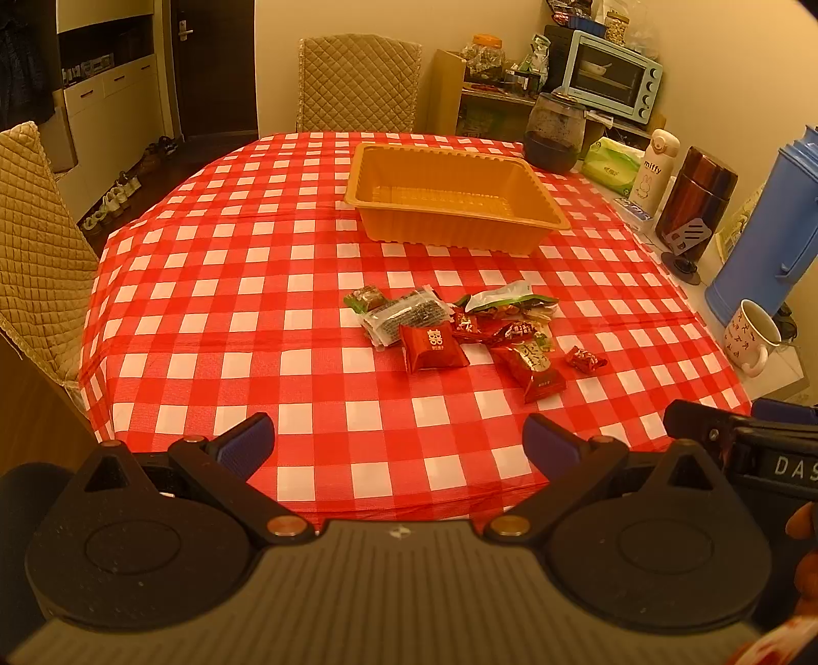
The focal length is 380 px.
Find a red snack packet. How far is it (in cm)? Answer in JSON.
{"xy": [430, 347], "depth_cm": 32.1}
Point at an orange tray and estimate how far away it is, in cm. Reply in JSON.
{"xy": [441, 197], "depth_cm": 56.5}
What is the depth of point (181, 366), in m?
0.309
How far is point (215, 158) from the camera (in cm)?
243.1
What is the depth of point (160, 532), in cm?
5.0
